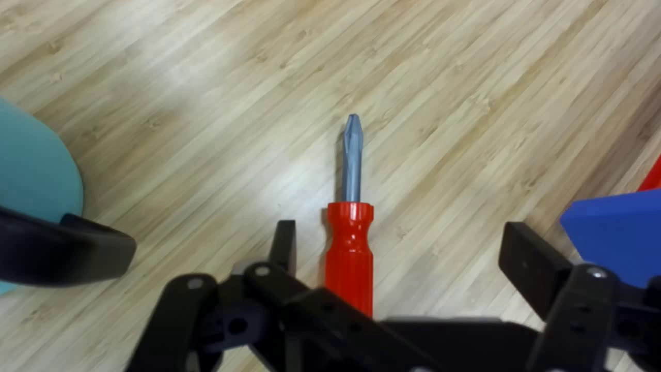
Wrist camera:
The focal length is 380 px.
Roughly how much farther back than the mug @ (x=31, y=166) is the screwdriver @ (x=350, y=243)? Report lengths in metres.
Close to 0.049 m.
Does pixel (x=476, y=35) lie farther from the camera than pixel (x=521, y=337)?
Yes.
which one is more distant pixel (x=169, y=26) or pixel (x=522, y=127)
Pixel (x=522, y=127) is farther.
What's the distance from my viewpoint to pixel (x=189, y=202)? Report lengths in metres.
I'd say 0.197 m.
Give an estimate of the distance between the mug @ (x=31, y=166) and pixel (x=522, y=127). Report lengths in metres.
I'd say 0.258 m.
